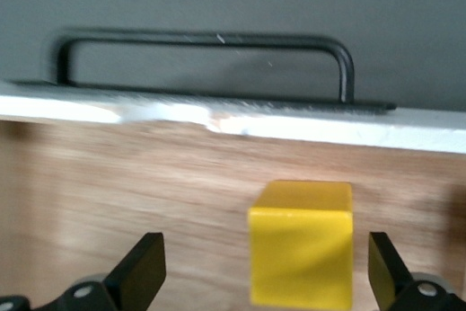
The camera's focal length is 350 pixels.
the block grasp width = 5 cm.
